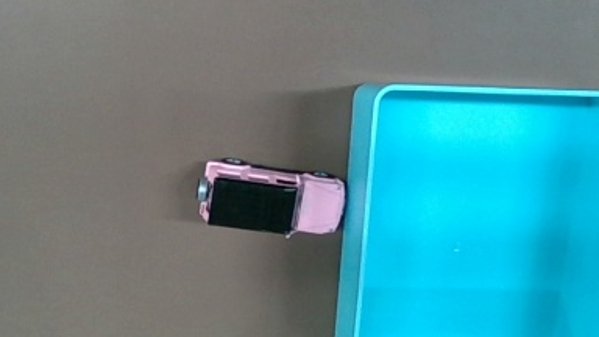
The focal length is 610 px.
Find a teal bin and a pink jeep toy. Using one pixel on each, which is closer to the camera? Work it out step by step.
Teal bin: pixel (506, 216), depth: about 57.1 cm
Pink jeep toy: pixel (242, 195), depth: about 50.8 cm
Compare the depths: 50.8 < 57.1
Answer: pink jeep toy
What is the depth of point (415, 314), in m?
0.588
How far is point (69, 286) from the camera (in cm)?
56.1
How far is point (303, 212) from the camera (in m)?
0.526
